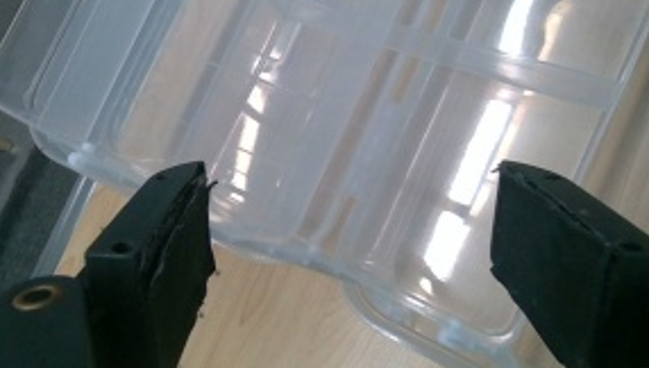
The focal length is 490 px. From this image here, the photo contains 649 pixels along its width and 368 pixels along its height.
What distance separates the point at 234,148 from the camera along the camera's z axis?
0.387 metres

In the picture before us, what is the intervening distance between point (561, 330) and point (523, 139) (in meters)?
0.254

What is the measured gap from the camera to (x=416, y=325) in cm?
31.8

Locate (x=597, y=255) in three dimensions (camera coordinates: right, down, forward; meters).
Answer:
(0.040, 0.010, 0.074)

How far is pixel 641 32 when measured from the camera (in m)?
0.304

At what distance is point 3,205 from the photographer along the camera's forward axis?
1.284 metres

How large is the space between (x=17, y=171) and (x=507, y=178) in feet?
4.841

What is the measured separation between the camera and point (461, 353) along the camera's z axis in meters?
0.306

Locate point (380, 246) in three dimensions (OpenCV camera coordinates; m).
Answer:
(0.037, 0.042, 0.335)

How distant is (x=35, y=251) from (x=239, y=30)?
109.6 centimetres

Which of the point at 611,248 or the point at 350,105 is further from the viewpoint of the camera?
the point at 350,105

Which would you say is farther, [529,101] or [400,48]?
[400,48]

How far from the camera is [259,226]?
1.200 ft

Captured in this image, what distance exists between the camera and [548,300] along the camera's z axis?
0.289 feet

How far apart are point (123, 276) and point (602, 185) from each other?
0.301 m

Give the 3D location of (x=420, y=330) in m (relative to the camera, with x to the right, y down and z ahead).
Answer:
(0.060, 0.092, 0.317)

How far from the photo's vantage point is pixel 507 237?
103mm

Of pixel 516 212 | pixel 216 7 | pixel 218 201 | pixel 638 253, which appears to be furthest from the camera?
pixel 216 7

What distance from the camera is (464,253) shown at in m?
0.316

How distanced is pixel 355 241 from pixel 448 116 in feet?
0.346

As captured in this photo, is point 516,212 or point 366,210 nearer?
point 516,212

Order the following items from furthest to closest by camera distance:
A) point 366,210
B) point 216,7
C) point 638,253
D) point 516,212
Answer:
1. point 216,7
2. point 366,210
3. point 516,212
4. point 638,253
